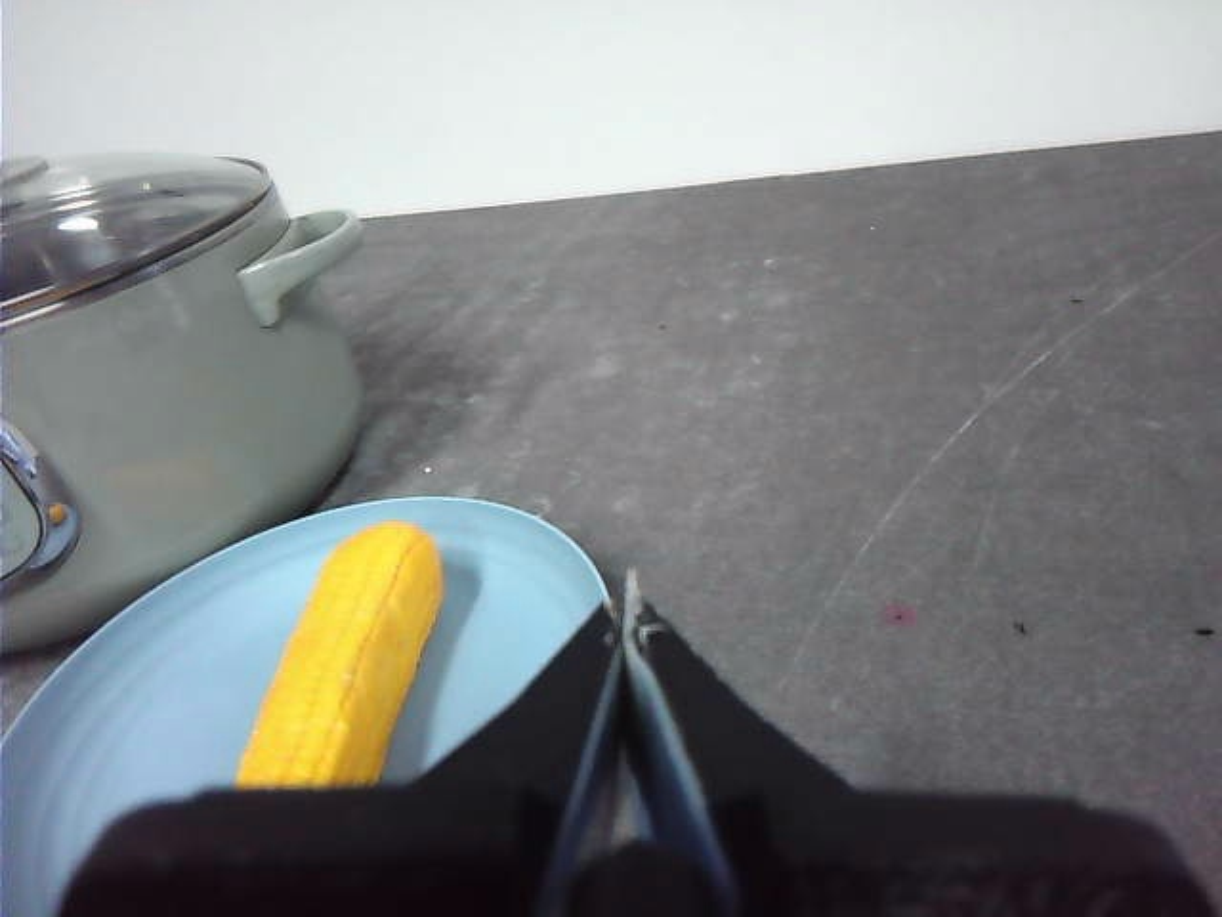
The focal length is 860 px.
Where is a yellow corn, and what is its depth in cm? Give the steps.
Position in the image: (346, 673)
Endpoints: (289, 642), (409, 685)
Span in pixels = sqrt((409 - 289)^2 + (685 - 642)^2) = 127 px
Physical span: about 4.0 cm
Depth = focal length * physical span / span in pixels = 860 * 4.0 / 127 = 27.1 cm
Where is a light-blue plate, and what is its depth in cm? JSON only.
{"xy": [146, 715], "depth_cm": 30.6}
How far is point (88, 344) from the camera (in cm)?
29.8
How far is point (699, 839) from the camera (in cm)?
7.8
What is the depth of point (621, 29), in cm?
70.9
